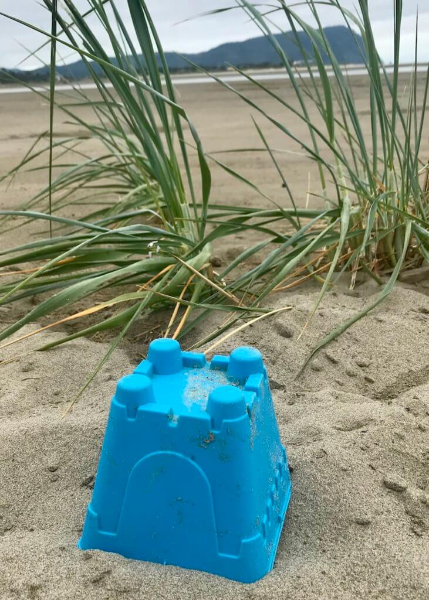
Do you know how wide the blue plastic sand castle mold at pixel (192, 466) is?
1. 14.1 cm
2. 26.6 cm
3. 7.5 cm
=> 1
